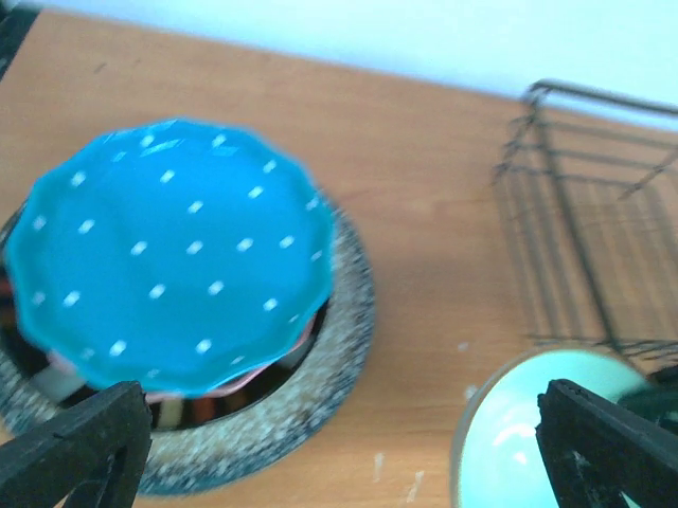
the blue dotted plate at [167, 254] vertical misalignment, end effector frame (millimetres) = 42 down
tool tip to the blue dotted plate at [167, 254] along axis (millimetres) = 174
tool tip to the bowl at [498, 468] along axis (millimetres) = 70
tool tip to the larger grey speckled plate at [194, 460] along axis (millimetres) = 106
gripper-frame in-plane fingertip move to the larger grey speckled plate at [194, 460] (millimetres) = 90 to the left, 152 down
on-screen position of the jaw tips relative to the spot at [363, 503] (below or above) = above
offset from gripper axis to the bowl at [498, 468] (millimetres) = 78 to the right, 109 down
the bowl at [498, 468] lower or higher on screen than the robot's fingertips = lower
